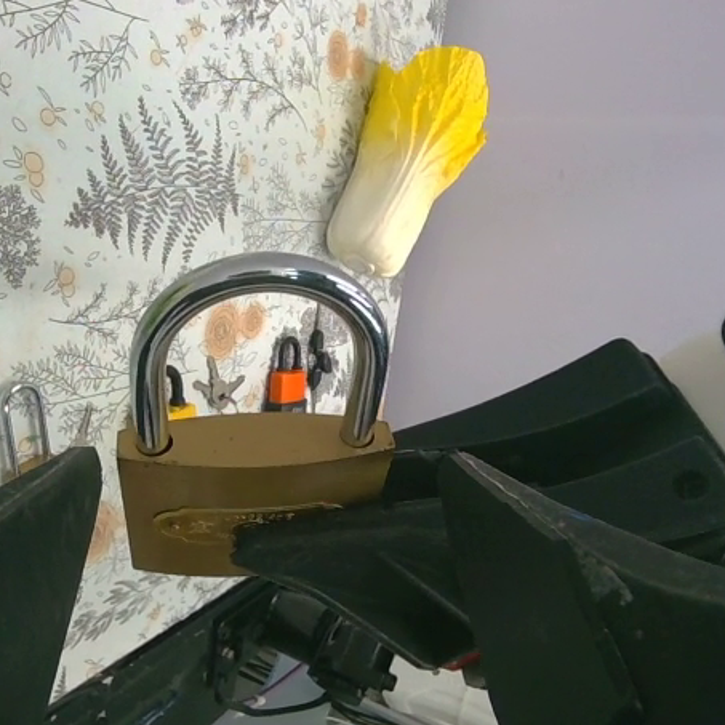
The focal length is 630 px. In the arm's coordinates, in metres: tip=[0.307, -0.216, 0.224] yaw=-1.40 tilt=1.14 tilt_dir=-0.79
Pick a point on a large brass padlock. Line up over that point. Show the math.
Large brass padlock: pixel (204, 476)
Where the gripper would land: (269, 465)
Gap right in the image ≈ -0.011 m
Gap up in the image ≈ -0.001 m
Image right, in the arm's axes = (cos(yaw), sin(yaw)) = (cos(-1.40), sin(-1.40)) = (0.170, -0.985)
Image up, in the arm's axes = (-sin(yaw), cos(yaw)) = (0.985, 0.170)
Move = gap right · image right + gap up · image up = -0.011 · (0.170, -0.985) + (-0.001) · (0.985, 0.170) = (-0.003, 0.011) m
New position = tip + move = (0.307, -0.216) + (-0.003, 0.011) = (0.304, -0.205) m
Distance to move = √((-0.003)² + 0.011²) = 0.011 m
Already lined up (within 0.02 m)? 0.011 < 0.02, so yes
